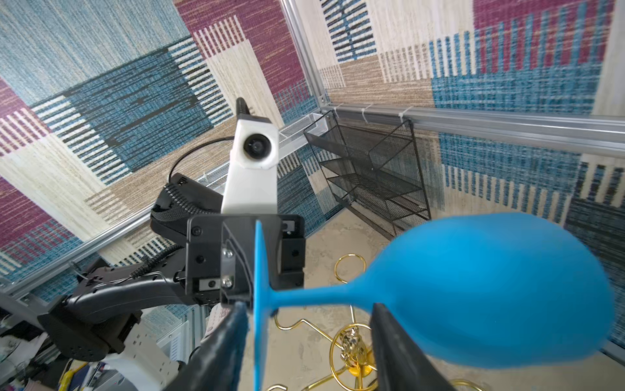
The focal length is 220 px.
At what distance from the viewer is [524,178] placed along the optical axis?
38.6cm

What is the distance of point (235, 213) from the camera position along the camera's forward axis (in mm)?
189

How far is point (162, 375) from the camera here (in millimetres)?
469

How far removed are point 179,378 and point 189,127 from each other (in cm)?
71.5

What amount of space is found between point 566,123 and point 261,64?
2.269ft

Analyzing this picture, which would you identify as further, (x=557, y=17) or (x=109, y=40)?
(x=109, y=40)

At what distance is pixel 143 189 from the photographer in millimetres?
651

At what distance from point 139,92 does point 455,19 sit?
0.713 meters

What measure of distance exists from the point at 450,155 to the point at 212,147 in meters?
0.659

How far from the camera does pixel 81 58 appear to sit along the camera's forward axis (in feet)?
1.686

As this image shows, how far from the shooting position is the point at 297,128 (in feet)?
2.479

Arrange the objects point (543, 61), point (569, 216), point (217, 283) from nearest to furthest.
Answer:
point (217, 283), point (543, 61), point (569, 216)

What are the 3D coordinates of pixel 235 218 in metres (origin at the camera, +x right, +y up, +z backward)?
(-0.059, -0.019, -0.177)

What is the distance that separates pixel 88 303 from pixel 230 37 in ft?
2.147

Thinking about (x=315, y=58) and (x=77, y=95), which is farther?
(x=315, y=58)

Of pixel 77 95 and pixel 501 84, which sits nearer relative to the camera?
pixel 501 84

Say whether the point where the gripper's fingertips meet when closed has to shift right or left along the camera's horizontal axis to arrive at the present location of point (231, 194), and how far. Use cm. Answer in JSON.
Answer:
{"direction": "left", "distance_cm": 6.5}

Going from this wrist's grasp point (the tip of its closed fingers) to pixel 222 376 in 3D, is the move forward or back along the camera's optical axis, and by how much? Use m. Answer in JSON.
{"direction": "back", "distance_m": 0.024}

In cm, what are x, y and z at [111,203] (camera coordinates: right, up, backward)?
(-56.3, -2.8, -62.8)

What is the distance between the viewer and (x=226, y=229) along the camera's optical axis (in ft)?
0.541

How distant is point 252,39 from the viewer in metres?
0.657

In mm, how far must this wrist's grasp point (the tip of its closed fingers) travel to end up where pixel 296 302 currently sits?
17

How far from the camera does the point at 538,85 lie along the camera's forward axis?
0.302m

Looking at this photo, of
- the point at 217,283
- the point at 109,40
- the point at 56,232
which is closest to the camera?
the point at 217,283

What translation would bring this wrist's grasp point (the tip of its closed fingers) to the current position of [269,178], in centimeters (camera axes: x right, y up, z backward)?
(-3.4, 6.2, -9.8)

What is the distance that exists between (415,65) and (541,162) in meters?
0.262

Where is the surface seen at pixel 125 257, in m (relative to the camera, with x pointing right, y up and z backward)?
(-0.570, -0.187, -0.682)
